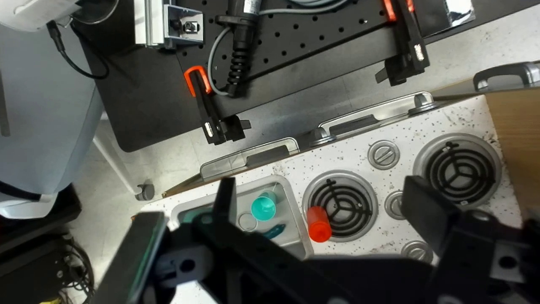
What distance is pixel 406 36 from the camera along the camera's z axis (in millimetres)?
356

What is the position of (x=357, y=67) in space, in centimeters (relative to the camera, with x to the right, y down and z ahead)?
(11.5, -10.9, 40.0)

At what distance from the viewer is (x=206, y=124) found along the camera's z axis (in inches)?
15.30

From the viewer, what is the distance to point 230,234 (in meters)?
0.10

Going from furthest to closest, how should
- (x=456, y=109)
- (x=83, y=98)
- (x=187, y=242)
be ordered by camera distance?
(x=83, y=98) > (x=456, y=109) > (x=187, y=242)

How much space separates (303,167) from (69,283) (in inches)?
53.32

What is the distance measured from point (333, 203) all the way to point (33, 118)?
0.78 meters

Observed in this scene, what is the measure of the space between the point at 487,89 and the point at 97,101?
85.3 cm

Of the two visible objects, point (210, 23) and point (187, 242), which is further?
point (210, 23)

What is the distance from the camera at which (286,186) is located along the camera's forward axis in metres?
0.57

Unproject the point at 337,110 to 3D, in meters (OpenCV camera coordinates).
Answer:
(0.240, -0.146, 1.086)

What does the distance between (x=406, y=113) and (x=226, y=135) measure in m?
0.35

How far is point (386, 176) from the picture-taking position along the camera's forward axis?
21.20 inches

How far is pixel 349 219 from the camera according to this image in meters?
0.55

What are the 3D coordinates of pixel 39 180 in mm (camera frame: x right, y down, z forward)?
(-608, 75, 818)

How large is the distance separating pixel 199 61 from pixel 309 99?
0.72 m

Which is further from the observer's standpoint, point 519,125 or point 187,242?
point 519,125

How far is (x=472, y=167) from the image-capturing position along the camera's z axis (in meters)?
0.51

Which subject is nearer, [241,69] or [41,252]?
[241,69]

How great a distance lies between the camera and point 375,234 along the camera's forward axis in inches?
21.80

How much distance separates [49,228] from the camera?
1274 millimetres

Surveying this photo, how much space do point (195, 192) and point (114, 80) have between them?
251 millimetres

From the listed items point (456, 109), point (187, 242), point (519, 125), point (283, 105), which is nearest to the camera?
point (187, 242)
